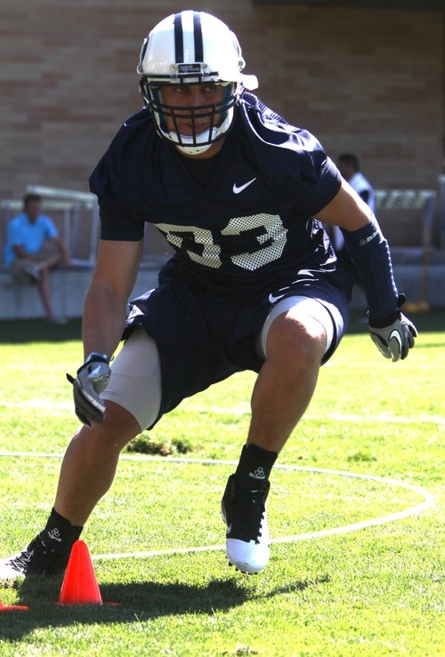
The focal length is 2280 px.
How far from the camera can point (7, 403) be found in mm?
16578

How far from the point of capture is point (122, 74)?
127ft

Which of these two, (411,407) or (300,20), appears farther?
(300,20)

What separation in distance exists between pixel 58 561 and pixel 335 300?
1496 mm

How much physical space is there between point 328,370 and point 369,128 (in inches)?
830

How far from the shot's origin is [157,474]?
11.7 metres

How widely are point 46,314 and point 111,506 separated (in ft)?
74.2

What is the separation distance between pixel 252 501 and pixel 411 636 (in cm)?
164

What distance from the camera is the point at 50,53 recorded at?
1501 inches

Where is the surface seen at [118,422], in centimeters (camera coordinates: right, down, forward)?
(-38, 34, 826)

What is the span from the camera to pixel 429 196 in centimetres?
3862

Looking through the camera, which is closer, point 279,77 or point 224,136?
point 224,136

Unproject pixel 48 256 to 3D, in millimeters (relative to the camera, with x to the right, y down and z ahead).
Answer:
(-2848, -1180, 37281)

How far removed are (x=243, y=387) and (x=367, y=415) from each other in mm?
3111

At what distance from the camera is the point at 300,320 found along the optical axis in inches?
321

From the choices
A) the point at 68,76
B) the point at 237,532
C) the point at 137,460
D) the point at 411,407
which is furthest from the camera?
the point at 68,76

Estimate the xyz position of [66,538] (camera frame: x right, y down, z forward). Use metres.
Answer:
(-0.57, 0.77, 8.31)

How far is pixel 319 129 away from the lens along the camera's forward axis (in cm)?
4053

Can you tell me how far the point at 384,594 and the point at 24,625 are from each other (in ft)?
4.30

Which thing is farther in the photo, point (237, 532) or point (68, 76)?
point (68, 76)

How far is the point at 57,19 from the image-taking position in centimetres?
3797

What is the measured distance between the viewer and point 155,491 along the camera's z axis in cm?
1095

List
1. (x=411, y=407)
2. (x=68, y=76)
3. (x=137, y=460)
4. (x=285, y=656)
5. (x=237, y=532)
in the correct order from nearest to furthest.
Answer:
(x=285, y=656) → (x=237, y=532) → (x=137, y=460) → (x=411, y=407) → (x=68, y=76)
